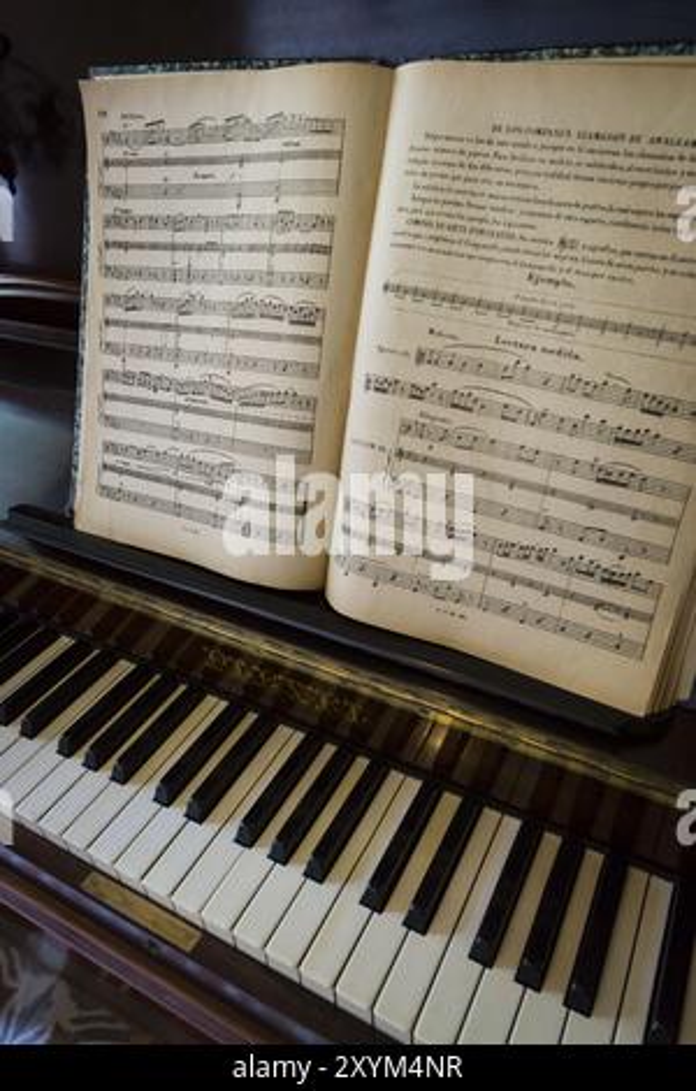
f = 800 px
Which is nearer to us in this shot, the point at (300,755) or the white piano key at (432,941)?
The white piano key at (432,941) sits closer.
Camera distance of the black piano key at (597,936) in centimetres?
42.1 centimetres, roughly.
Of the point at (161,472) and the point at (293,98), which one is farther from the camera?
The point at (161,472), by depth.
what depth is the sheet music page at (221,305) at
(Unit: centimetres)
Somewhere near 47.2 centimetres.
